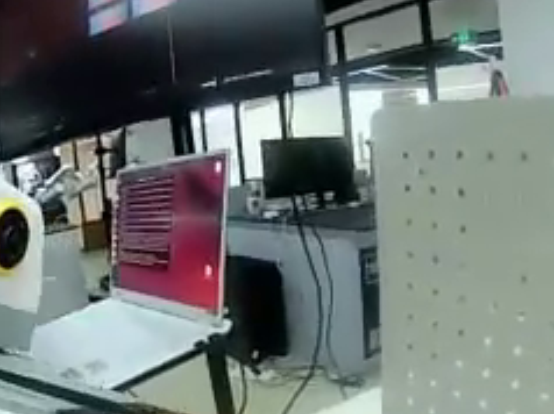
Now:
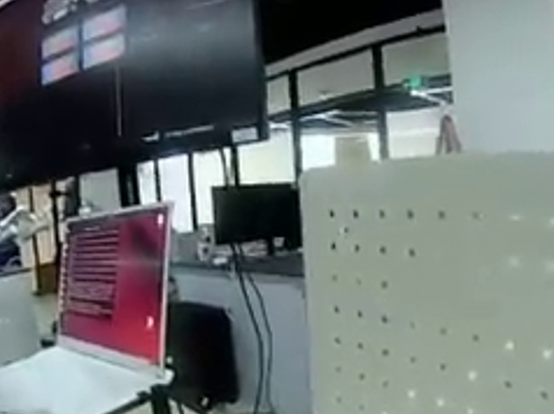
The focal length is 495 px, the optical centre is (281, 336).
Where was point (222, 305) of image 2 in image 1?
[273, 259]
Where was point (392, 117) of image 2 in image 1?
[441, 72]
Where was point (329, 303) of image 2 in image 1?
[402, 248]
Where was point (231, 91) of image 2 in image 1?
[287, 39]
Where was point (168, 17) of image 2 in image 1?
out of view
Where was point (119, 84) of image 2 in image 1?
[171, 33]
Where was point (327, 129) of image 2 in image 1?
[375, 84]
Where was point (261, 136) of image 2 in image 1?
[323, 80]
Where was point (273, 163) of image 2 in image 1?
[323, 117]
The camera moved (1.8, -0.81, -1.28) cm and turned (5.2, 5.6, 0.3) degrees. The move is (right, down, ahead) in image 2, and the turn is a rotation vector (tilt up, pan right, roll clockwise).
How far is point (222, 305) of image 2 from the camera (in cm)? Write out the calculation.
In image 1: (273, 259)
Lens distortion: small
Corrected for the turn = (273, 259) rotated by (-5.2, -5.6, -0.3) degrees = (224, 304)
Disparity in x = 224 - 222 = 2 px, too small to triangulate
Depth by eye ≈ 287.4 cm
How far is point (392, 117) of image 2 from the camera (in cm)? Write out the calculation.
In image 1: (441, 72)
Lens distortion: too large to triangulate
Depth by eye ≈ 389.8 cm
